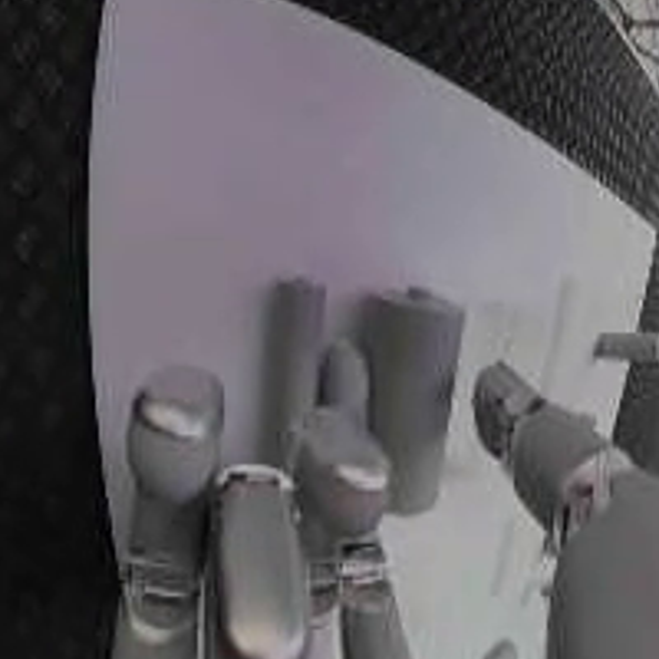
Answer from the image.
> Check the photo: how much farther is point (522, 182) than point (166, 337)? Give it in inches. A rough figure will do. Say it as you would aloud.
three inches
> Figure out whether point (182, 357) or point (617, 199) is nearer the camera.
point (182, 357)
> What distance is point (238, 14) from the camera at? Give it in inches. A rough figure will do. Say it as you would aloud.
five inches
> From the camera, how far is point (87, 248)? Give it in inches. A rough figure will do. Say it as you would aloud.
four inches
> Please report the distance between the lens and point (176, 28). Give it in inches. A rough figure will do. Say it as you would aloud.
four inches
